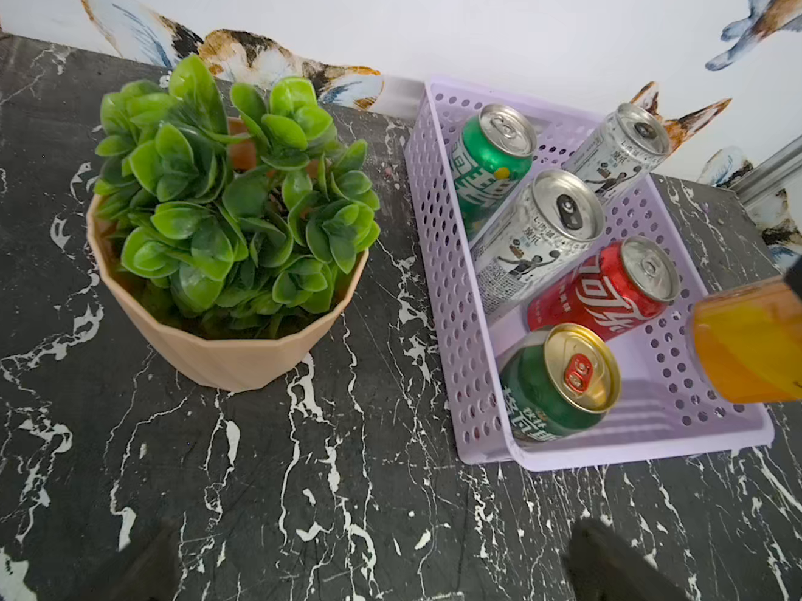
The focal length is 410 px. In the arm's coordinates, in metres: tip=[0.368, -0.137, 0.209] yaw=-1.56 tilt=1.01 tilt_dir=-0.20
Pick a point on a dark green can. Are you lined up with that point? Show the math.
Dark green can: at (560, 375)
Going straight down, the gripper lands at: (279, 549)
Offset right in the image ≈ 0.141 m
Offset up in the image ≈ 0.084 m
Image right, in the arm's axes = (cos(yaw), sin(yaw)) = (cos(-1.56), sin(-1.56)) = (0.011, -1.000)
Image up, in the arm's axes = (-sin(yaw), cos(yaw)) = (1.000, 0.011)
Move = offset right × image right + offset up × image up = 0.141 × (0.011, -1.000) + 0.084 × (1.000, 0.011) = (0.086, -0.140) m
Goal = tip + move = (0.368, -0.137) + (0.086, -0.140) = (0.454, -0.277) m
Distance to move = √(0.086² + (-0.140)²) = 0.164 m
Lined up (within 0.02 m)? 0.164 ≥ 0.02, so no
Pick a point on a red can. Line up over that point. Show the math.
Red can: at (621, 287)
Going straight down, the gripper lands at: (279, 549)
Offset right in the image ≈ 0.222 m
Offset up in the image ≈ 0.162 m
Image right, in the arm's axes = (cos(yaw), sin(yaw)) = (cos(-1.56), sin(-1.56)) = (0.011, -1.000)
Image up, in the arm's axes = (-sin(yaw), cos(yaw)) = (1.000, 0.011)
Move = offset right × image right + offset up × image up = 0.222 × (0.011, -1.000) + 0.162 × (1.000, 0.011) = (0.164, -0.220) m
Goal = tip + move = (0.368, -0.137) + (0.164, -0.220) = (0.532, -0.357) m
Distance to move = √(0.164² + (-0.220)²) = 0.274 m
Lined up before the move (within 0.02 m)? 0.274 ≥ 0.02, so no
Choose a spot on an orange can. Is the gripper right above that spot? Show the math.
Orange can: at (767, 350)
Going straight down, the gripper lands at: (279, 549)
Offset right in the image ≈ 0.237 m
Offset up in the image ≈ 0.089 m
Image right, in the arm's axes = (cos(yaw), sin(yaw)) = (cos(-1.56), sin(-1.56)) = (0.011, -1.000)
Image up, in the arm's axes = (-sin(yaw), cos(yaw)) = (1.000, 0.011)
Move = offset right × image right + offset up × image up = 0.237 × (0.011, -1.000) + 0.089 × (1.000, 0.011) = (0.092, -0.236) m
Goal = tip + move = (0.368, -0.137) + (0.092, -0.236) = (0.460, -0.373) m
Distance to move = √(0.092² + (-0.236)²) = 0.253 m
Lined up (within 0.02 m)? 0.253 ≥ 0.02, so no
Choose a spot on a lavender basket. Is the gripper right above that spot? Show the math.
Lavender basket: at (669, 416)
Going straight down, the gripper lands at: (279, 549)
Offset right in the image ≈ 0.362 m
Offset up in the image ≈ 0.106 m
Image right, in the arm's axes = (cos(yaw), sin(yaw)) = (cos(-1.56), sin(-1.56)) = (0.011, -1.000)
Image up, in the arm's axes = (-sin(yaw), cos(yaw)) = (1.000, 0.011)
Move = offset right × image right + offset up × image up = 0.362 × (0.011, -1.000) + 0.106 × (1.000, 0.011) = (0.110, -0.361) m
Goal = tip + move = (0.368, -0.137) + (0.110, -0.361) = (0.478, -0.498) m
Distance to move = √(0.110² + (-0.361)²) = 0.377 m
Lined up (within 0.02 m)? 0.377 ≥ 0.02, so no
